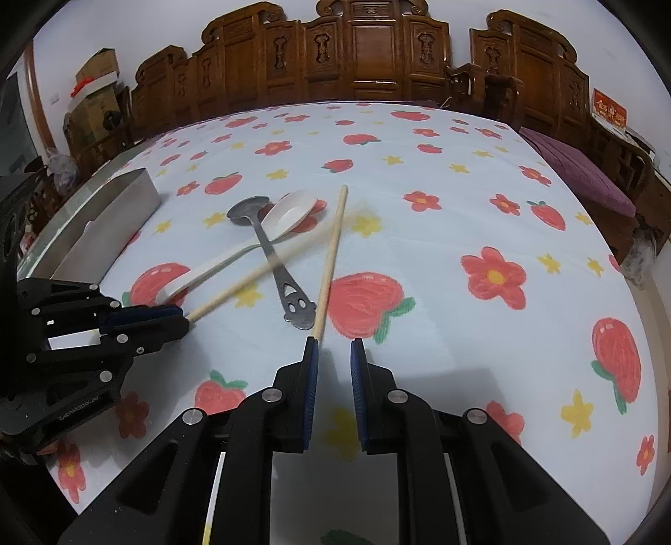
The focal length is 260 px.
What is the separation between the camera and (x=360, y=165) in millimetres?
271

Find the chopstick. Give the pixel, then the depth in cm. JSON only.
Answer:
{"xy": [331, 260], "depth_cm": 18.1}

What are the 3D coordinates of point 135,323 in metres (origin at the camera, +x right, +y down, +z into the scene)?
(-0.114, 0.023, 0.115)

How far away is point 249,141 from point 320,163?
0.18 m

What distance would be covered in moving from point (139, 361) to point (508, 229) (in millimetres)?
317

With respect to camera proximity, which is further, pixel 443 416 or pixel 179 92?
pixel 179 92

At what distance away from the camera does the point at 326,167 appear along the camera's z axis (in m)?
0.28

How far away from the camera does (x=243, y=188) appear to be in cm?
26.5

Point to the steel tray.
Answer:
[105, 218]

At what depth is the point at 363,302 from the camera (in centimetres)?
15.7

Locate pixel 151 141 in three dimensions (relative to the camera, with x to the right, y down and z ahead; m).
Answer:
(-0.629, -0.486, 0.624)

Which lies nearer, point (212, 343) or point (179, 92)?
point (212, 343)

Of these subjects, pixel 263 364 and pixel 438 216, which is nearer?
pixel 263 364

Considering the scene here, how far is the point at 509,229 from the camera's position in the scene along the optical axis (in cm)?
19.0

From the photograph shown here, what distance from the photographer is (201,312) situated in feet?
0.53

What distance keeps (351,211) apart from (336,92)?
1.13 metres

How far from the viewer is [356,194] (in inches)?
9.18

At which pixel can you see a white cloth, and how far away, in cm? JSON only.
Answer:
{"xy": [461, 201], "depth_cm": 21.8}

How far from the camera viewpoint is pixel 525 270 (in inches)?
6.29

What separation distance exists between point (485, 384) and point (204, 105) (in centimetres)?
171.4
